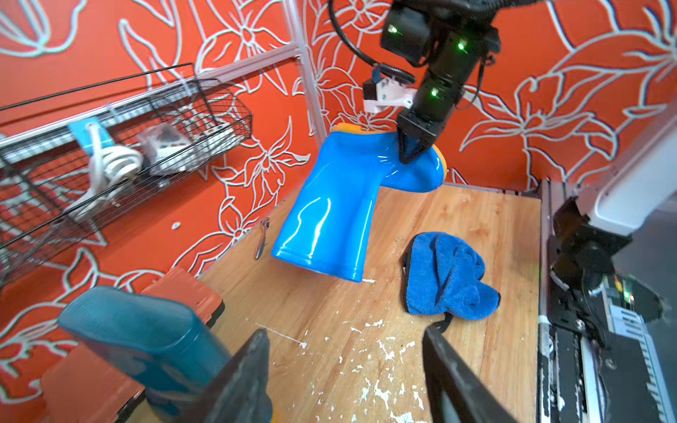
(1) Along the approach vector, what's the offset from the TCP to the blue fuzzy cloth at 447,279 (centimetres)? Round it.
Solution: About 26 cm
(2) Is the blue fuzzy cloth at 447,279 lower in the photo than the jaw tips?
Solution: No
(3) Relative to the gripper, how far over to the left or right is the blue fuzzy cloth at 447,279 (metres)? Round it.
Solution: 0.19 m right
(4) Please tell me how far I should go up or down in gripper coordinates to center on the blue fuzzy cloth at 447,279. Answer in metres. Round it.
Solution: 0.22 m down
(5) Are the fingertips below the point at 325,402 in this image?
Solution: No
